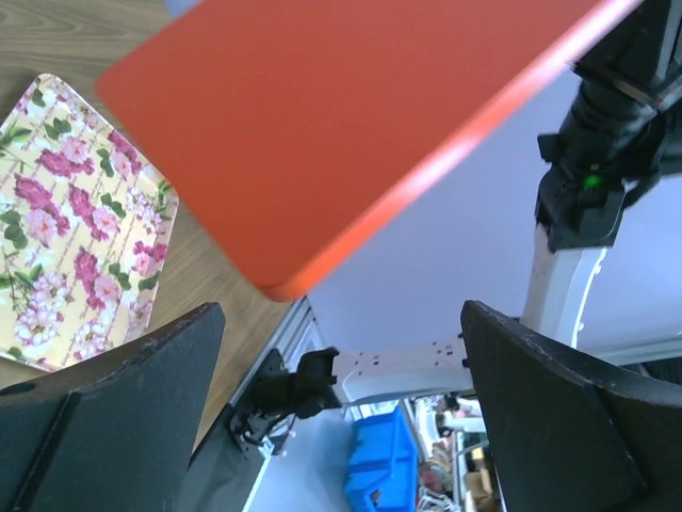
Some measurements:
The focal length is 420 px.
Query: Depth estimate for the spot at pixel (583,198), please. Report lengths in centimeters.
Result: 38.8 centimeters.
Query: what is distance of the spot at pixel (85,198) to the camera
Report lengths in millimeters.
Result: 461 millimeters.
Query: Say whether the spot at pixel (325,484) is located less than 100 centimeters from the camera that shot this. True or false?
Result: True.
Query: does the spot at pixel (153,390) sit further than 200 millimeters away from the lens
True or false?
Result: False.
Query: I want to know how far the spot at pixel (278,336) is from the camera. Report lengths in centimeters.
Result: 80.1 centimeters.
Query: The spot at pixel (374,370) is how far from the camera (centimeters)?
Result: 59.2 centimeters.
